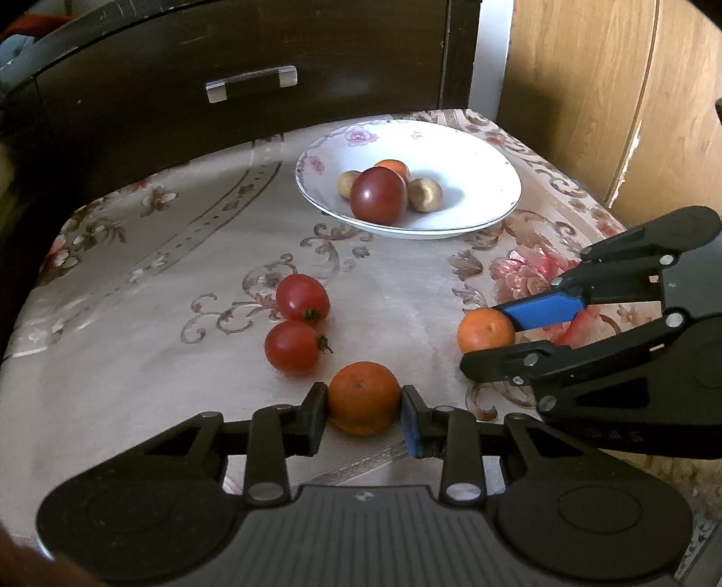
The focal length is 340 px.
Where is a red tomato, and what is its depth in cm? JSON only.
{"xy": [302, 298], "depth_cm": 16.9}
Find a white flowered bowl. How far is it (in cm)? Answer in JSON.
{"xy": [479, 182], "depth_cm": 25.1}
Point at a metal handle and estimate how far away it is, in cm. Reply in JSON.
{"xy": [274, 78], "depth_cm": 24.4}
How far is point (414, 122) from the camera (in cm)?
28.0
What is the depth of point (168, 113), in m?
0.23
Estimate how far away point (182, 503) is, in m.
0.05
